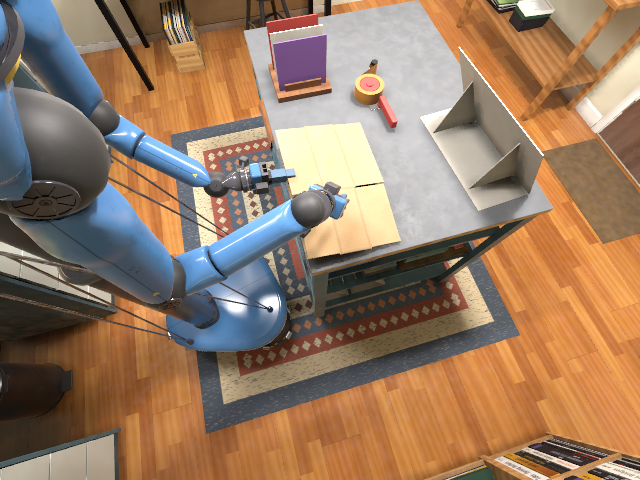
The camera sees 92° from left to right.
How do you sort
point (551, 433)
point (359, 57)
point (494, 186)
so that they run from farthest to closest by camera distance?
point (551, 433) → point (359, 57) → point (494, 186)

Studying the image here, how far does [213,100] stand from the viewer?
2336 millimetres

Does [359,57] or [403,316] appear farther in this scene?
[403,316]

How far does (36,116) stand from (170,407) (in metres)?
1.676

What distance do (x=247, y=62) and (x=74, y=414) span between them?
8.420 feet

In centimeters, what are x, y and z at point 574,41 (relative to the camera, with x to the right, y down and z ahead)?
(182.5, -142.3, 222.0)

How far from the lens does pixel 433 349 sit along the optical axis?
1647 millimetres

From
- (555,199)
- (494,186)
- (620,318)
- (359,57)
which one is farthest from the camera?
(555,199)

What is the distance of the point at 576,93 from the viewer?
228.3cm

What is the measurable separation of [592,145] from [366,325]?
2072 millimetres

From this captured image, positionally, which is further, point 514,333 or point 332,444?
point 514,333

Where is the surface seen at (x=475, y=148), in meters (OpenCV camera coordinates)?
(0.552, -0.325, 1.099)

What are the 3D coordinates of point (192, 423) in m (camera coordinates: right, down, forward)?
(-0.623, 0.897, 1.513)

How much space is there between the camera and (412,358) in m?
1.629

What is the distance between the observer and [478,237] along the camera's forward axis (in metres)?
1.208

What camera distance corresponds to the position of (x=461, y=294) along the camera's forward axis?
5.784 feet

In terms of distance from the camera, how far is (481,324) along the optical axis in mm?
1699

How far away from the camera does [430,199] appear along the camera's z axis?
102.0 cm

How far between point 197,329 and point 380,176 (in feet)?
3.485

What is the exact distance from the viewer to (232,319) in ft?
4.721

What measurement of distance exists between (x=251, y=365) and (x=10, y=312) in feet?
3.530

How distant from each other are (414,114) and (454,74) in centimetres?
28.2
